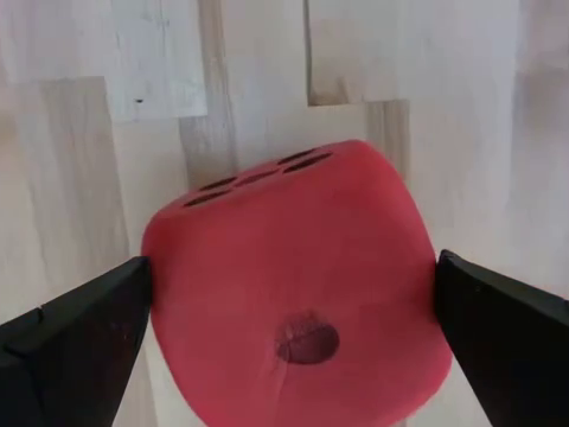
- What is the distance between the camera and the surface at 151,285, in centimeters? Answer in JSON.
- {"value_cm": 10.2}
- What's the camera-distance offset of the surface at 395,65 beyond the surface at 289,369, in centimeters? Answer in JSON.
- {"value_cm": 5.0}
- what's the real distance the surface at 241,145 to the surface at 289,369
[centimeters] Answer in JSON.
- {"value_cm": 10.0}
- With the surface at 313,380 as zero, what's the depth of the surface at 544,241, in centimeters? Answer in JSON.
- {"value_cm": 7.4}
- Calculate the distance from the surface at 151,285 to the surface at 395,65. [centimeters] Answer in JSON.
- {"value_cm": 13.2}
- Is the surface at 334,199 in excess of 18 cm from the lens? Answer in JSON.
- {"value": false}
